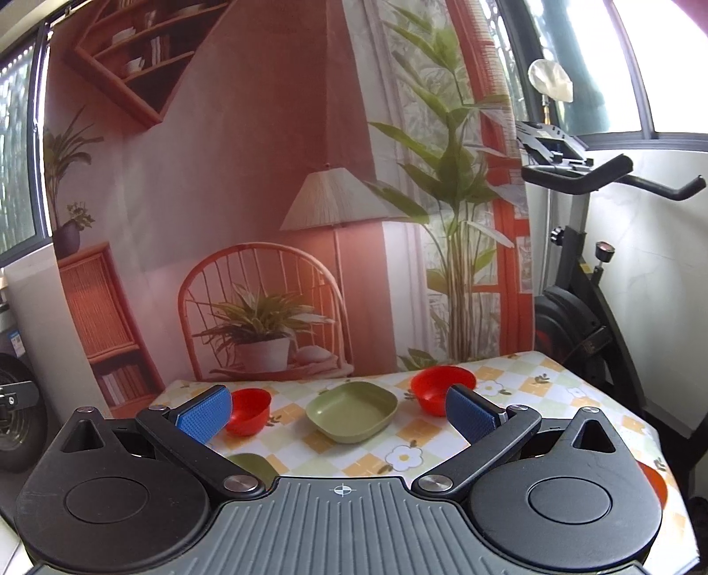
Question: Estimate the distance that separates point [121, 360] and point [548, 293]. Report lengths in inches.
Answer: ~48.1 in.

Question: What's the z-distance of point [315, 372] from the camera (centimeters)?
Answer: ~82.9 cm.

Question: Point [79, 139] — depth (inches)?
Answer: ~21.9 in.

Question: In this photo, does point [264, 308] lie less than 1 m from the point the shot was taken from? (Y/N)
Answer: Y.

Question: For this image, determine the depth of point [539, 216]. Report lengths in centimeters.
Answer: ~101.3 cm.

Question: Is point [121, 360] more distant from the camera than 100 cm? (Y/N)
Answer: N.

